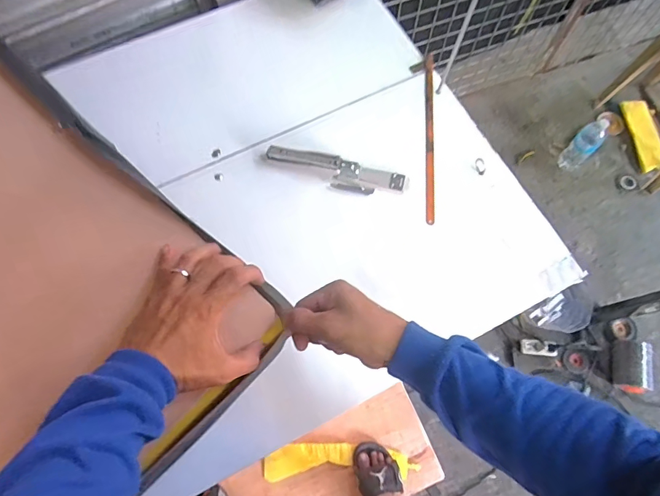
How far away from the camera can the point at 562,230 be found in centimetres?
153.0

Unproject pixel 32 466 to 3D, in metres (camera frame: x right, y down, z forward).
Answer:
(-0.191, 0.141, 0.281)

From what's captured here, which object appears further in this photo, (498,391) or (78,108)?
(78,108)

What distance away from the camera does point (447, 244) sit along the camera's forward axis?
0.632m

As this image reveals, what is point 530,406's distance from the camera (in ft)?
1.233

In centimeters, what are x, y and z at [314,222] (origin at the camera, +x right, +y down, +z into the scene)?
(-2.2, -3.7, 64.2)

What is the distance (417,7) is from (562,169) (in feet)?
2.933

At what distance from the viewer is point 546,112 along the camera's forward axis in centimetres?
181.5

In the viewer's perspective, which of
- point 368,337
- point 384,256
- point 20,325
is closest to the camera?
point 368,337

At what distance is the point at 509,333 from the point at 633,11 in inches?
48.86

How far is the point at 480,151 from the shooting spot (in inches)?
26.33

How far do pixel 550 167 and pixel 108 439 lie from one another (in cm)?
172.2

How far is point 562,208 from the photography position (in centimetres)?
158.6

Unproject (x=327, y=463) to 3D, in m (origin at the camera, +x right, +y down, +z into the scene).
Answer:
(-0.008, 0.636, 1.293)

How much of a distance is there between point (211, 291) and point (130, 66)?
19.52 inches

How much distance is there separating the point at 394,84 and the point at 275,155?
245mm

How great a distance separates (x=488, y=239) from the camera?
0.634 metres

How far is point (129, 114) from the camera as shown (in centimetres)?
66.5

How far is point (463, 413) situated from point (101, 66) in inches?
28.56

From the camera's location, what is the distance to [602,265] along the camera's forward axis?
147.2 centimetres

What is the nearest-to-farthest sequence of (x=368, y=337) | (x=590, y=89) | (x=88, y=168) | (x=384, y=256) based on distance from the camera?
(x=368, y=337), (x=88, y=168), (x=384, y=256), (x=590, y=89)

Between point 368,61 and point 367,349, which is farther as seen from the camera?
point 368,61

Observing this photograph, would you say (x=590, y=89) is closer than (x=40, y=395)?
No
